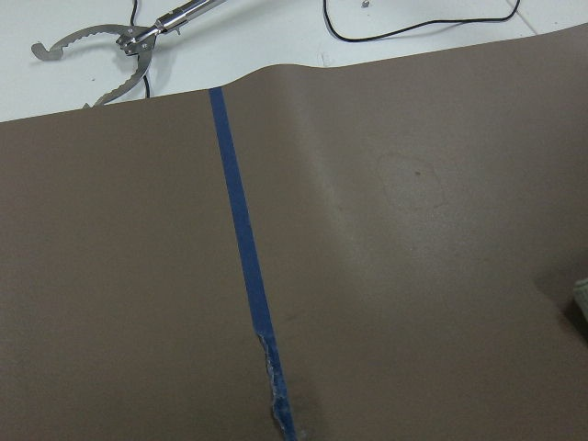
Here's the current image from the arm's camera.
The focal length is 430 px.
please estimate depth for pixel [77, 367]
22.2 cm

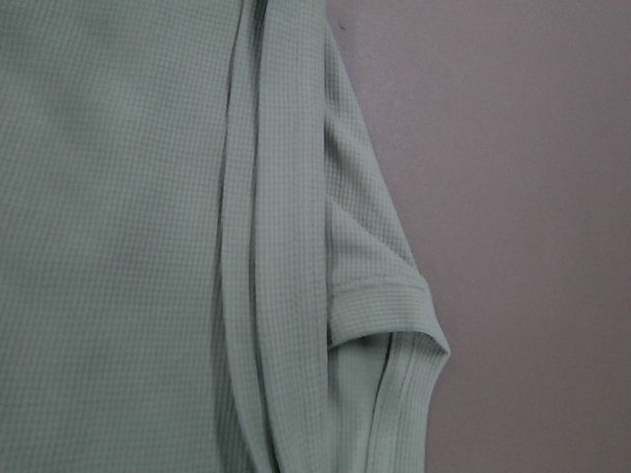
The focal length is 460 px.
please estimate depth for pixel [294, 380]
17.4 cm

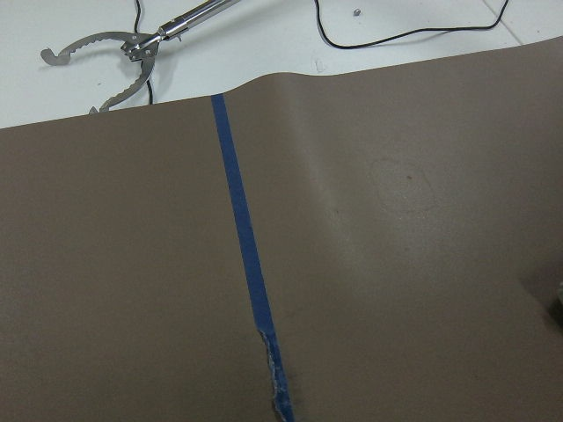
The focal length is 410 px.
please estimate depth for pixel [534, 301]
24.1 cm

